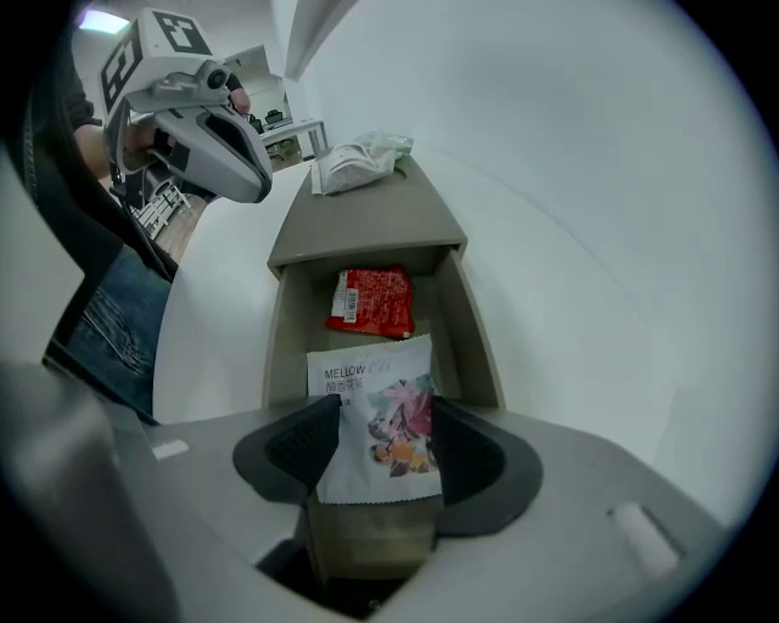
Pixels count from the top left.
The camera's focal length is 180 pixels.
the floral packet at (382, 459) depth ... 87 mm
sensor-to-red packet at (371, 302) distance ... 133 mm
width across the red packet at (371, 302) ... 58 mm
